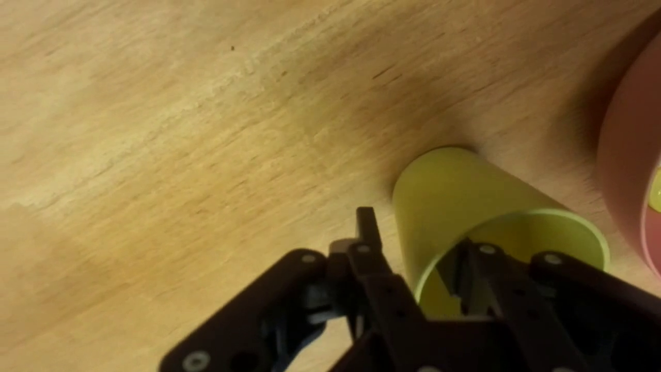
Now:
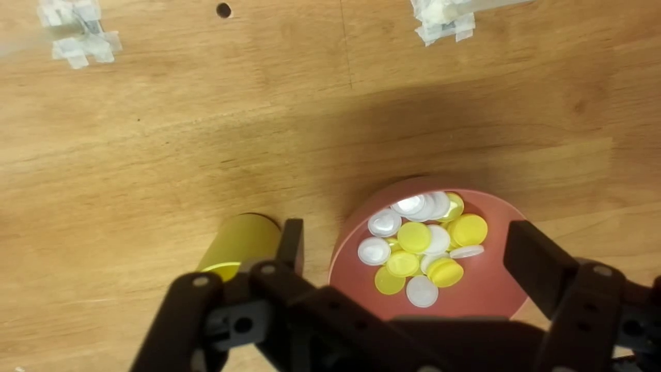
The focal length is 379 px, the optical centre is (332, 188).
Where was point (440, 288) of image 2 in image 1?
out of view
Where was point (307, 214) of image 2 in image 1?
[520, 122]
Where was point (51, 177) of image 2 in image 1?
[139, 188]
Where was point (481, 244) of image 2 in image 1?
out of view
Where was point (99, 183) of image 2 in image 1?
[206, 175]
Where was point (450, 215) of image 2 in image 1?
out of view
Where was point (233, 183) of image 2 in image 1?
[398, 109]
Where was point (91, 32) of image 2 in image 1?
out of view
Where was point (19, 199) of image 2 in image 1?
[110, 235]
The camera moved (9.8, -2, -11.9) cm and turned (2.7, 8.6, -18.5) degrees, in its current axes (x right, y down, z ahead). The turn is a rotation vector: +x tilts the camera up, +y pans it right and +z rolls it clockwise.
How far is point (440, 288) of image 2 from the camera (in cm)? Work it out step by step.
Match in image 1: out of view, so can't triangulate
Depth: about 37.0 cm
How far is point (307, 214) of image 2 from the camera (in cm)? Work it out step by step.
Match in image 1: (520, 122)
Lens distortion: small
Without the rotation = (520, 122) rotated by (-2.7, -8.6, 18.5) degrees = (461, 194)
Shift in x = 461 - 307 = 154 px
Pixels from centre = 461 - 332 = 129 px
Depth = (focal length * move right - pixels from centre * move ahead) / shift = (379 * 9.8 - 129 * (-11.9)) / 154 = (3714.2 - (-1535.1)) / 154 = 5249.3 / 154 = 34.1 cm
